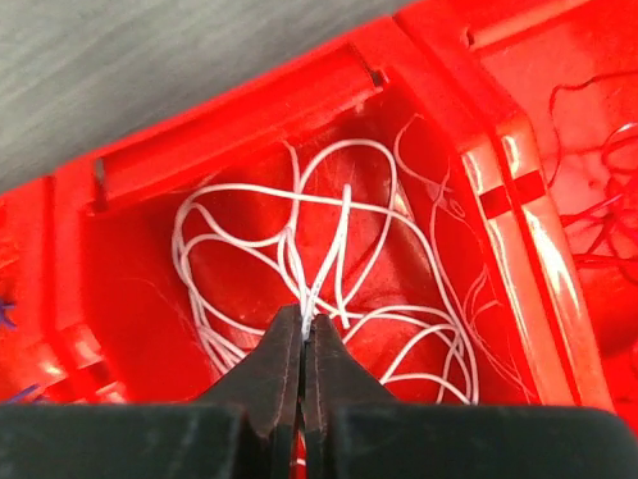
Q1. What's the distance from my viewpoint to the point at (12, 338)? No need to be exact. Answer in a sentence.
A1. Along the camera's viewing axis, the point at (12, 338) is 0.20 m out.

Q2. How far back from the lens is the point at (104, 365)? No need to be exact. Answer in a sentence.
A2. The range from the camera to the point at (104, 365) is 0.13 m.

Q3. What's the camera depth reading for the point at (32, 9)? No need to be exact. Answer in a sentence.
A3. The distance from the camera to the point at (32, 9) is 0.18 m.

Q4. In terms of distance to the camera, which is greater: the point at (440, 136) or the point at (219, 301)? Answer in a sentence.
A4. Between the point at (440, 136) and the point at (219, 301), the one lying at greater depth is the point at (219, 301).

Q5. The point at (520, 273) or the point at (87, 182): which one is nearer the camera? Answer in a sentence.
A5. Of the point at (520, 273) and the point at (87, 182), the shallower in depth is the point at (520, 273).

